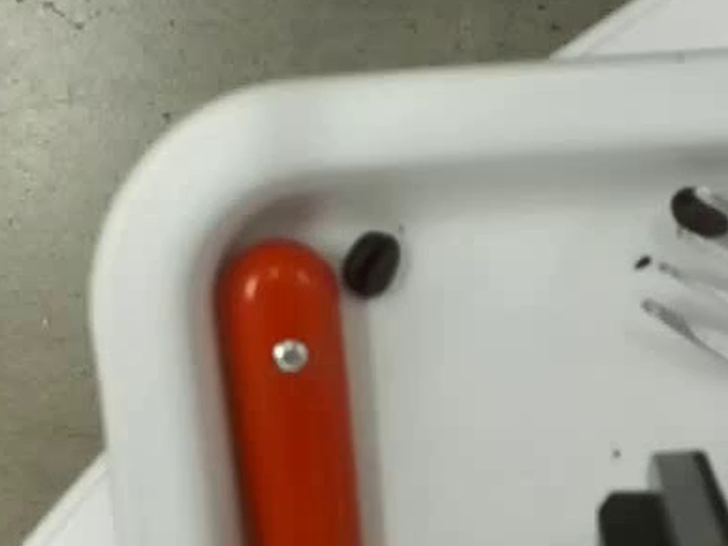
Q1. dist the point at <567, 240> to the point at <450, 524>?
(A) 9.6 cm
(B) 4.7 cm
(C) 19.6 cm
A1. B

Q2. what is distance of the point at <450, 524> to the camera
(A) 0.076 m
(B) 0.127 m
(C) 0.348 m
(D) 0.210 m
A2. D

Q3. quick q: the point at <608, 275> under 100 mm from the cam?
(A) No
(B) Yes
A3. A

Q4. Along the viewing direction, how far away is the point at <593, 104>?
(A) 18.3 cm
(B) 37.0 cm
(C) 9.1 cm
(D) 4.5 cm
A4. A

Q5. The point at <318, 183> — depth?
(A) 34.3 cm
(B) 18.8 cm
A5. B

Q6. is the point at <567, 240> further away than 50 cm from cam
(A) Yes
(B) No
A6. B

